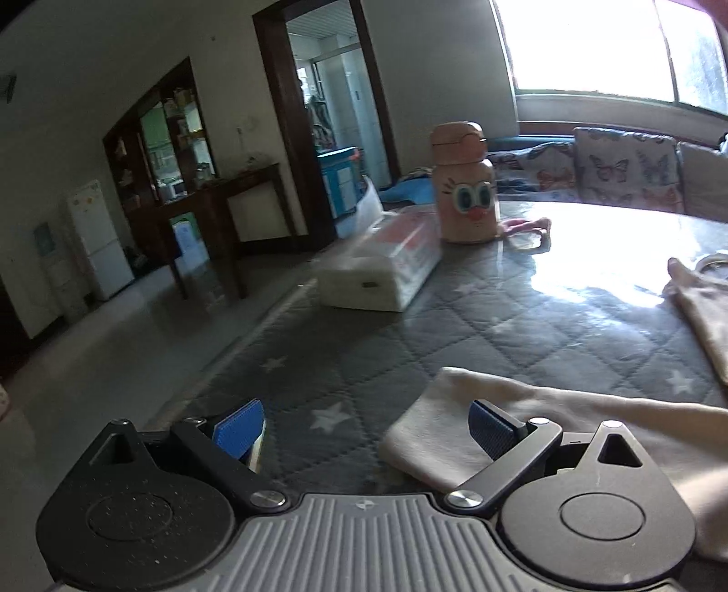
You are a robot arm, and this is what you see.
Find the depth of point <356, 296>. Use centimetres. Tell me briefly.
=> The depth of point <356, 296> is 30.8 centimetres.
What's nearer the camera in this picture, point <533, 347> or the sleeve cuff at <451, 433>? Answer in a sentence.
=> Out of point <533, 347> and the sleeve cuff at <451, 433>, closest to the camera is the sleeve cuff at <451, 433>.
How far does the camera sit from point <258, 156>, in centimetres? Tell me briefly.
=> Point <258, 156> is at a depth of 240.9 centimetres.
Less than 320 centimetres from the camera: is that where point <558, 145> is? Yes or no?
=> Yes.
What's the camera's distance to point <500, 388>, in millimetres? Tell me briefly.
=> Point <500, 388> lies at roughly 184 millimetres from the camera.
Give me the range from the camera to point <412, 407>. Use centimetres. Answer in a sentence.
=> In this image, the depth of point <412, 407> is roughly 19.9 centimetres.
